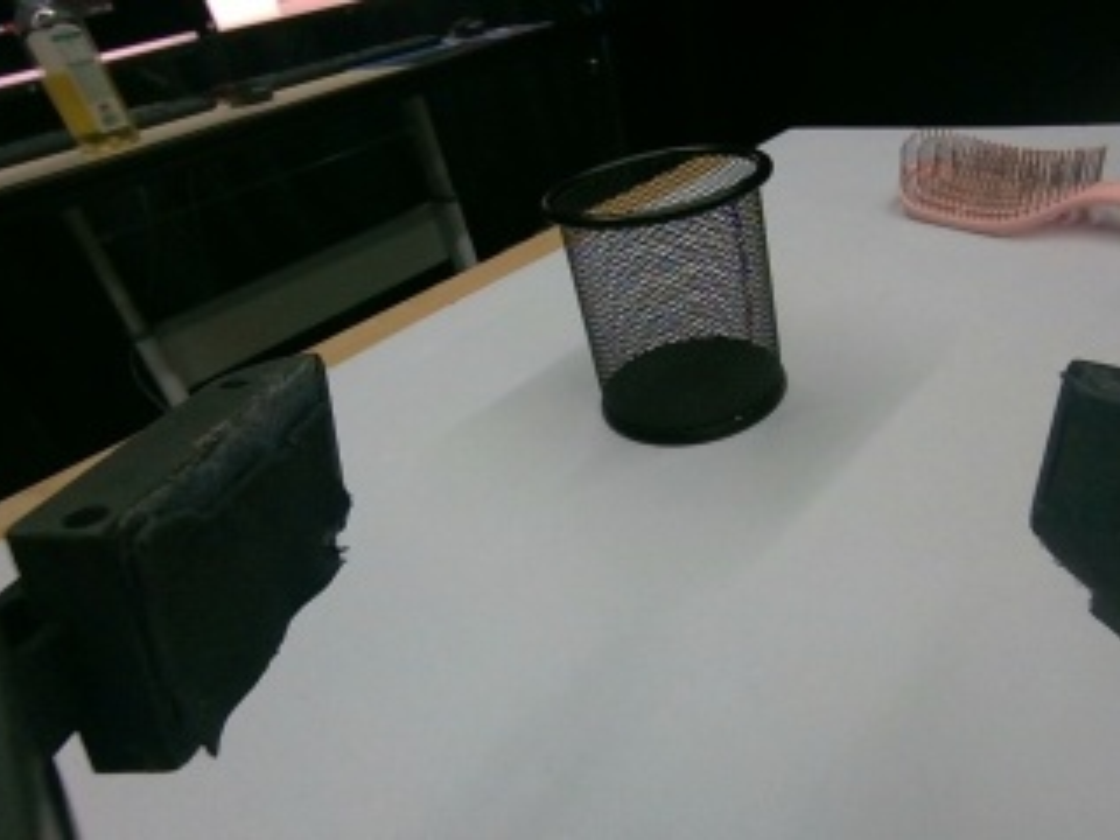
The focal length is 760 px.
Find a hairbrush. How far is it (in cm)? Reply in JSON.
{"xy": [1100, 194], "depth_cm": 40.1}
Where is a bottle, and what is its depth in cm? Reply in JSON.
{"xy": [75, 78], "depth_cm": 104.9}
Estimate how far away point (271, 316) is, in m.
1.728
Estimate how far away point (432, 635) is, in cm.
25.0
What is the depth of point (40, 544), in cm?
6.1
